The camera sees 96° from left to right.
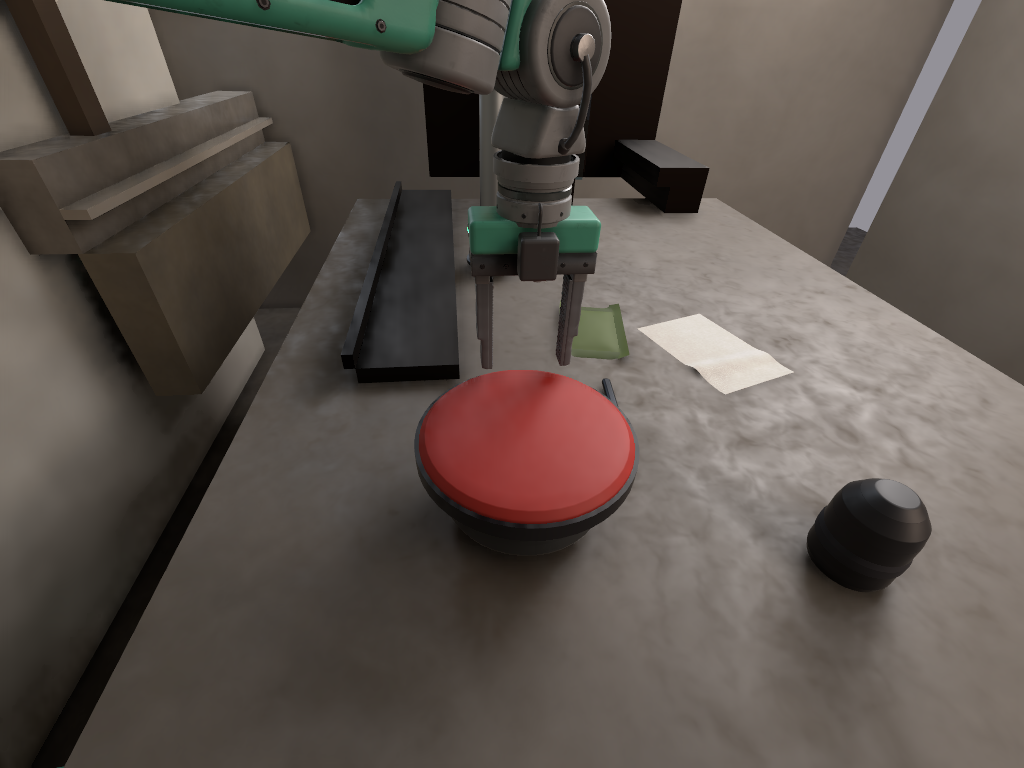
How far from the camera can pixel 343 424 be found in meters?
0.576

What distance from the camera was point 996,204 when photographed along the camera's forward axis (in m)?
1.764

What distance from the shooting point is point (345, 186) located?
2.097 m

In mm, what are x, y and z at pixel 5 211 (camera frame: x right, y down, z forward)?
(-990, -337, 905)

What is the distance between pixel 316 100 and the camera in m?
1.891

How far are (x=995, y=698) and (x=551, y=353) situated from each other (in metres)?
0.557

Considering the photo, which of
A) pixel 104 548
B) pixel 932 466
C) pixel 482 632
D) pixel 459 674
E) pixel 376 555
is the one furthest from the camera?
pixel 104 548

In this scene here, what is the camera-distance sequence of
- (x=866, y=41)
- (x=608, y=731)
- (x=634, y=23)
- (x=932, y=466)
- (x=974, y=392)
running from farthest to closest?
(x=866, y=41)
(x=634, y=23)
(x=974, y=392)
(x=932, y=466)
(x=608, y=731)

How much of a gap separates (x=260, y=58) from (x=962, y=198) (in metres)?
2.847

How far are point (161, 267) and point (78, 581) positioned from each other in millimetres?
731

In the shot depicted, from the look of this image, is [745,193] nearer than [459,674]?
No

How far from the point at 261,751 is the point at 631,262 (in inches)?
38.46

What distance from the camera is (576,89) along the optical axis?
1.062 ft

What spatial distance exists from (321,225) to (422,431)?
2097 millimetres

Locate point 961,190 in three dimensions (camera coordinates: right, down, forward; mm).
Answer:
(1827, -787, 1883)

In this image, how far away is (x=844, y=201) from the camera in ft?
7.939

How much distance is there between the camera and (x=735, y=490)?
510mm

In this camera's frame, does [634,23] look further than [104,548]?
Yes

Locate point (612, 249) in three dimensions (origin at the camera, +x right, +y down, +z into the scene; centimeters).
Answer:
(23.4, -31.4, 108.0)

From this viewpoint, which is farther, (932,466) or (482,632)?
(932,466)

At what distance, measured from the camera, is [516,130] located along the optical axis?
34.9 cm

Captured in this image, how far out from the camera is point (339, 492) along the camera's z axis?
1.611ft

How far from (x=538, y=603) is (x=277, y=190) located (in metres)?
1.929
